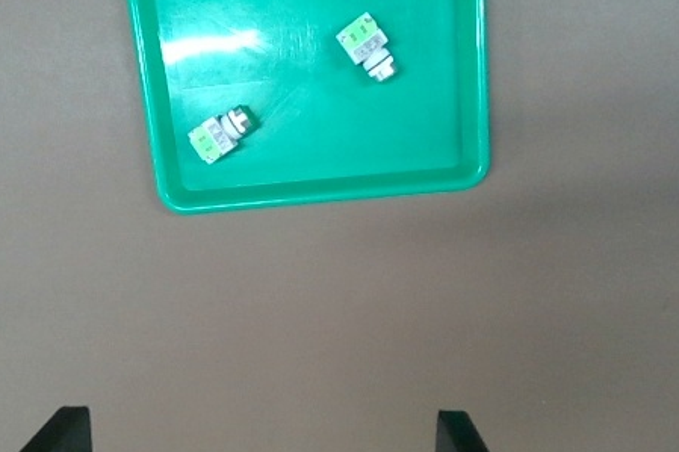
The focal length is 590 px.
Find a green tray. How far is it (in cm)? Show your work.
Position in the image: (238, 24)
Endpoints: (143, 89), (486, 51)
Size in pixels = √((486 - 143)² + (89 - 51)²) = 345 px
Actual size ≈ 33.6 cm
Distance from the camera = focal length · actual size / size in pixels = 590 · 33.6 / 345 = 57.5 cm
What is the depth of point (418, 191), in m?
0.596
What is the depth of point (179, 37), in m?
0.588
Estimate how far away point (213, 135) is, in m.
0.583
